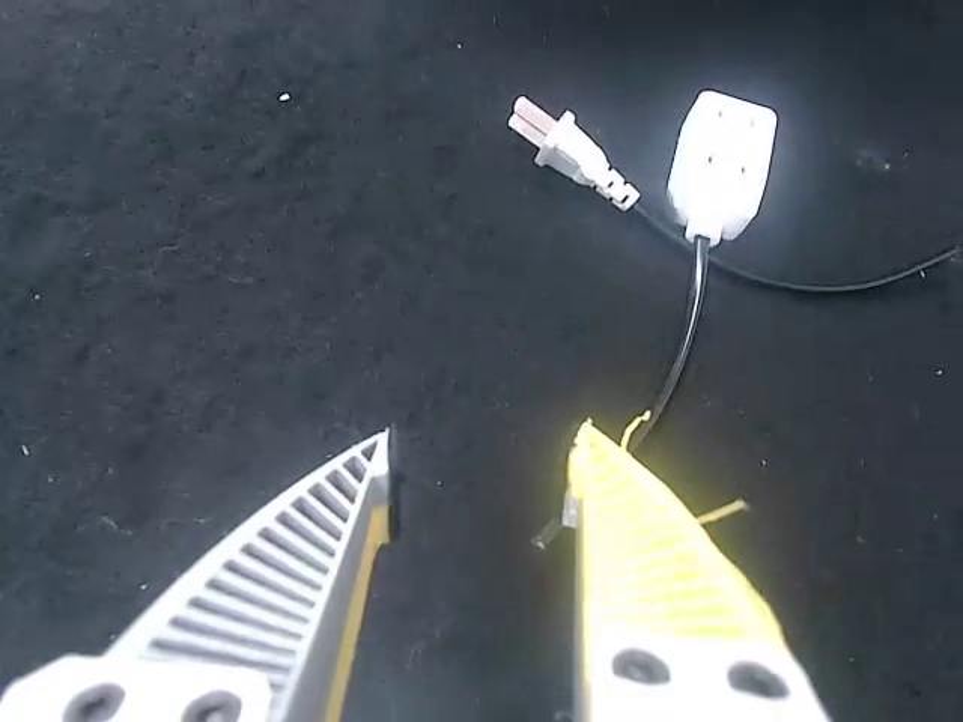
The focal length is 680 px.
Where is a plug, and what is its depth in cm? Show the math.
Position in the image: (568, 146)
Endpoints: (554, 169), (591, 138)
Apparent span = sqrt((591 - 554)**2 + (169 - 138)**2) = 48 px
Actual span ~ 1.7 cm
Depth = focal length * actual span / apparent span = 680 * 1.7 / 48 = 24.1 cm
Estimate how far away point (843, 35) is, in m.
0.32
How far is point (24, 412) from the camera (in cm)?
19.9
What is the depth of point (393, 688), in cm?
17.7
